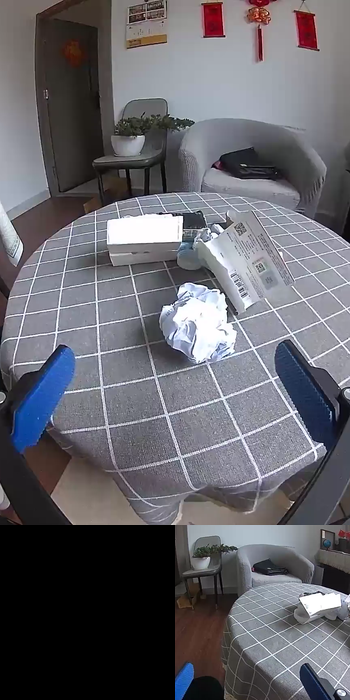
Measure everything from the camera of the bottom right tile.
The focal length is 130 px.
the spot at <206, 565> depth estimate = 135.6 centimeters.
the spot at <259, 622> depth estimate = 26.0 centimeters.
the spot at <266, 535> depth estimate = 151.3 centimeters.
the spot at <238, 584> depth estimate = 126.2 centimeters.
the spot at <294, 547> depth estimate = 160.1 centimeters.
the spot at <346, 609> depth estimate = 26.1 centimeters.
